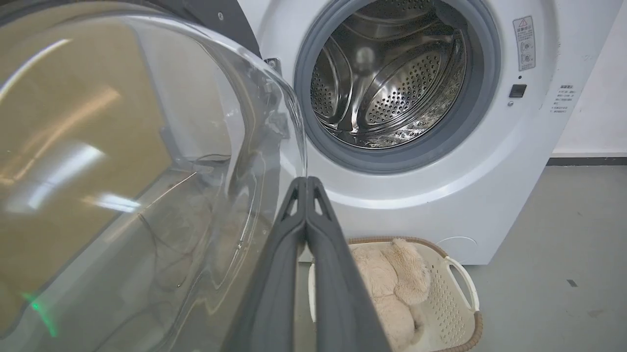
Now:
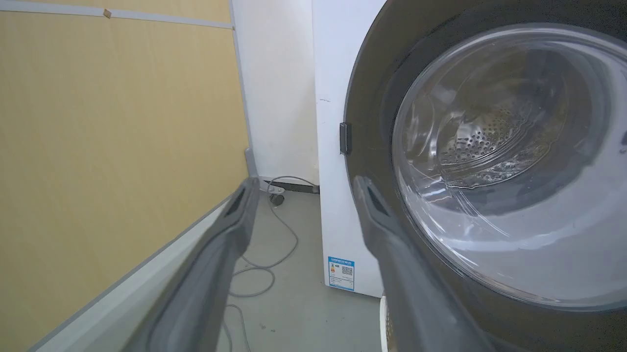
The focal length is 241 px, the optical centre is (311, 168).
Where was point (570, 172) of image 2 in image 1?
[468, 125]
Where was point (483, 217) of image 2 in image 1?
[398, 175]
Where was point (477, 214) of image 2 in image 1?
[392, 173]
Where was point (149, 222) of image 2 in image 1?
[46, 230]
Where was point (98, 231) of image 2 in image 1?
out of view
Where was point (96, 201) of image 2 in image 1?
out of view
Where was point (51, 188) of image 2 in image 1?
out of view
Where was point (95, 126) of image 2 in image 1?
out of view
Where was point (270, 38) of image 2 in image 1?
out of view
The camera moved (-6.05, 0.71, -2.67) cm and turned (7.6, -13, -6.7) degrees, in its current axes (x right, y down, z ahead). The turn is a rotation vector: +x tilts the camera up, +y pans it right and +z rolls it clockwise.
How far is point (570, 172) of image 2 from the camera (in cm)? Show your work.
In image 1: (468, 125)
Lens distortion: too large to triangulate
Estimated depth ≈ 38.1 cm
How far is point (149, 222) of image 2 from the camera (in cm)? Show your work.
In image 1: (46, 230)
Lens distortion: too large to triangulate
Estimated depth ≈ 75.5 cm
